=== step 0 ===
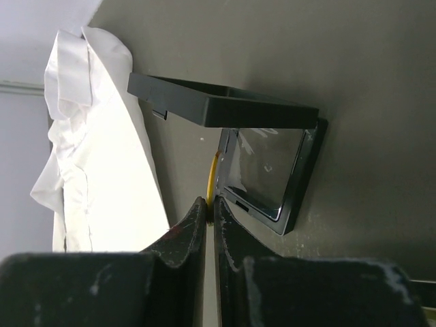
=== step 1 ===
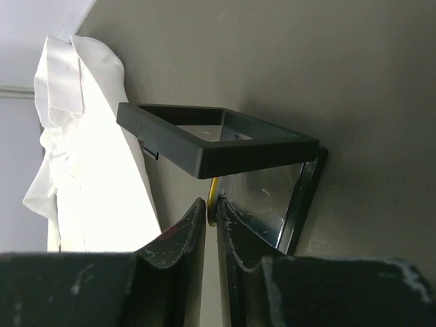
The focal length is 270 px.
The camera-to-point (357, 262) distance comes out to 0.03 m.
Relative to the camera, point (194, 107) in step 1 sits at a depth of 0.15 m.
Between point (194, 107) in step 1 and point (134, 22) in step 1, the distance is 0.20 m.
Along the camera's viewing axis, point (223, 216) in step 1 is 0.11 m out.
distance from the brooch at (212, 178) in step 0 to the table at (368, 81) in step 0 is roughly 0.09 m
